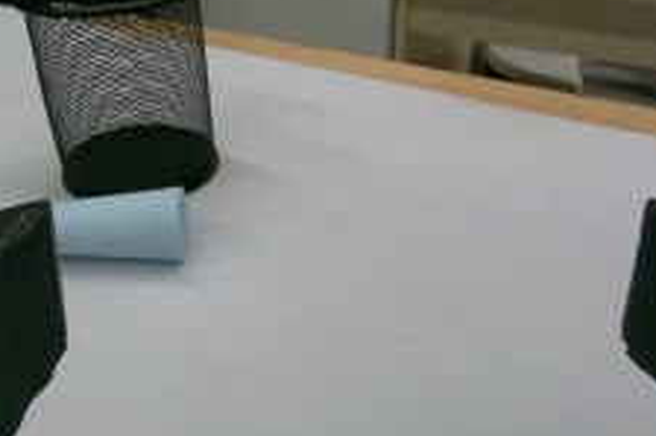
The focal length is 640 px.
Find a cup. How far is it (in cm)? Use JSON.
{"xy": [115, 30], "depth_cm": 27.2}
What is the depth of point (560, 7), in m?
1.34
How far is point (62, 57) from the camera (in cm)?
27.9
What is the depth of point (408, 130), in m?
0.38
